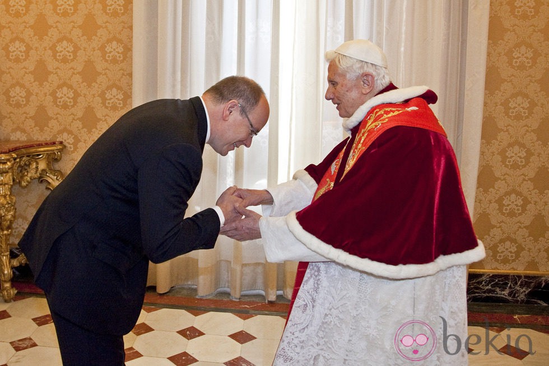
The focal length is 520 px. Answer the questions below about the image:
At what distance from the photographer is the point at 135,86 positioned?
3832mm

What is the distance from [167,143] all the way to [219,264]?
2.65 metres

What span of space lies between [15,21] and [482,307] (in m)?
4.20

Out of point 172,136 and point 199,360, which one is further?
point 199,360

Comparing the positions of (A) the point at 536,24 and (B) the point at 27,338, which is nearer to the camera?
(B) the point at 27,338

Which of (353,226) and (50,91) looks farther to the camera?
(50,91)

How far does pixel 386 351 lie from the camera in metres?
1.87

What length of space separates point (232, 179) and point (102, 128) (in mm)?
1127

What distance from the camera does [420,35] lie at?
12.0ft

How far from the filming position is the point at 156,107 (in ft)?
5.78

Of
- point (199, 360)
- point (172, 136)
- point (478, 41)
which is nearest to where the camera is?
point (172, 136)

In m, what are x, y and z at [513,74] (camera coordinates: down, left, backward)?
(-0.80, -1.78, -3.85)

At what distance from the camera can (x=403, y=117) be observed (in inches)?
75.1

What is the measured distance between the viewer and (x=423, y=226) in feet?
5.88

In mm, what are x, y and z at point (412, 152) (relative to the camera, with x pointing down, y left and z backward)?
(-106, -481, -1819)

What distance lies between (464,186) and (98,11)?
305 centimetres

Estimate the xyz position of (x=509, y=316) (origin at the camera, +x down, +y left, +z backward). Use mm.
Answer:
(956, -1677, -3709)

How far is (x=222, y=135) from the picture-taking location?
6.33 feet

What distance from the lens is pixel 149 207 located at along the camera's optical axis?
4.96 feet

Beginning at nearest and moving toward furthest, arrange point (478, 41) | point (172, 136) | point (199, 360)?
point (172, 136)
point (199, 360)
point (478, 41)

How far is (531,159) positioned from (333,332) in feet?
9.01

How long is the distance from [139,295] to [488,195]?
3.04m

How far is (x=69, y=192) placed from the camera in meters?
1.69
